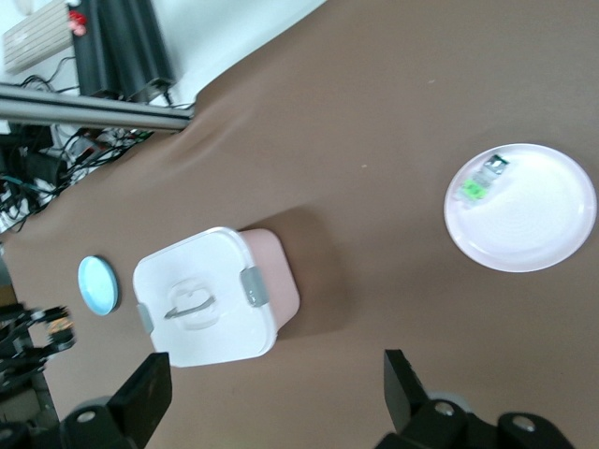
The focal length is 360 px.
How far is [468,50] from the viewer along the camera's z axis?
520mm

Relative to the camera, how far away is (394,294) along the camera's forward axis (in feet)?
2.09

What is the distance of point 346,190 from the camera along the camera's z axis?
2.140ft

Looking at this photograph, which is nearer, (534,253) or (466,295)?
(534,253)

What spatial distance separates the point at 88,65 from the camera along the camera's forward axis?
88.2cm

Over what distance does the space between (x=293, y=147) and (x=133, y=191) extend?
0.51m

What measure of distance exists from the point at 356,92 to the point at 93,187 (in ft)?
2.77

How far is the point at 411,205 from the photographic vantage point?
59.9 centimetres

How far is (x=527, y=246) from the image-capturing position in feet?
1.71

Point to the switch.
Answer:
(58,325)

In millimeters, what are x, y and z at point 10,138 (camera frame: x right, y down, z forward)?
(-912, -273, 1125)

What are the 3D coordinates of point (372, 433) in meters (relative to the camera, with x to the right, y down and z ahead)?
(0.140, 0.409, 0.707)

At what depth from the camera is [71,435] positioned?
0.315 feet

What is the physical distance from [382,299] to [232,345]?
0.924 ft

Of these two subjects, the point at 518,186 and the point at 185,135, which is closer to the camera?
the point at 518,186

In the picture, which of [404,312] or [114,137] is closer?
[404,312]

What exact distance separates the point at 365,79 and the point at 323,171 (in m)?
0.17

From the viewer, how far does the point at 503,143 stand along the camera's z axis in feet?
1.70
